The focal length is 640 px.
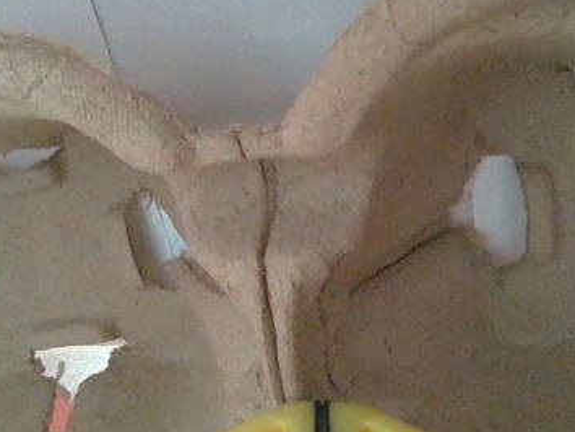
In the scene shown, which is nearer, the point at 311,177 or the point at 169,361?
the point at 311,177

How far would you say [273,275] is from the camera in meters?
0.093

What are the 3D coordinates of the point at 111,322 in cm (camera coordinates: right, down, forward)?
(-3.5, 2.1, 13.1)

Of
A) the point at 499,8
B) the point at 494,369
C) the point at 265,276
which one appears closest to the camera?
the point at 499,8

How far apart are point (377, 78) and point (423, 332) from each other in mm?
52

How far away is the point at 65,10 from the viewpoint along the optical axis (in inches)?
4.63

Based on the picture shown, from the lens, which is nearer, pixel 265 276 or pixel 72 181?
pixel 265 276

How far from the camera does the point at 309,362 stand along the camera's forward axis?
0.336ft

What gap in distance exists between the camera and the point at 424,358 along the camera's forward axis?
0.364ft

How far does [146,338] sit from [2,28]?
6.6cm

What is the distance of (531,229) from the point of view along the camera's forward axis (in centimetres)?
11.0

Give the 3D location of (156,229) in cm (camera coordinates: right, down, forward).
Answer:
(-2.5, 0.3, 12.3)

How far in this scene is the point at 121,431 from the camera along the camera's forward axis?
0.130m

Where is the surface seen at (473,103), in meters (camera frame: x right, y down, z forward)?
(0.030, -0.018, 0.100)

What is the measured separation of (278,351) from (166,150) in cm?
3.6

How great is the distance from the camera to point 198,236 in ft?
0.300

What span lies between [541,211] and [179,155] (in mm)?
62

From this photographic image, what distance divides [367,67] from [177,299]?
0.220 ft

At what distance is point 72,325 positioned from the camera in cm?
13.2

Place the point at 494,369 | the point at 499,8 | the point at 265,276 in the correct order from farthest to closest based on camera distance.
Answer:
the point at 494,369, the point at 265,276, the point at 499,8

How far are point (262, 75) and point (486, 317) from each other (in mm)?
60

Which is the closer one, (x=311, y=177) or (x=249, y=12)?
(x=311, y=177)

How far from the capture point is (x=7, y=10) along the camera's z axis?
0.120 meters
